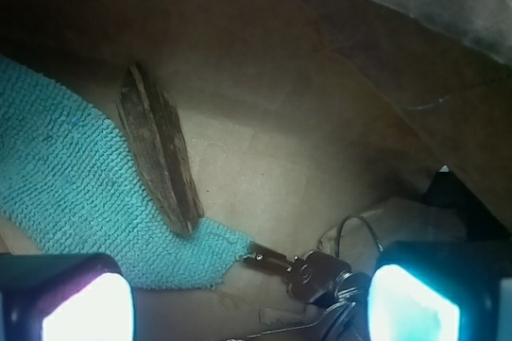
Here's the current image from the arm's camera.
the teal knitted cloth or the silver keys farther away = the silver keys
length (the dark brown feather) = 6.9 centimeters
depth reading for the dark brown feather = 11.8 centimeters
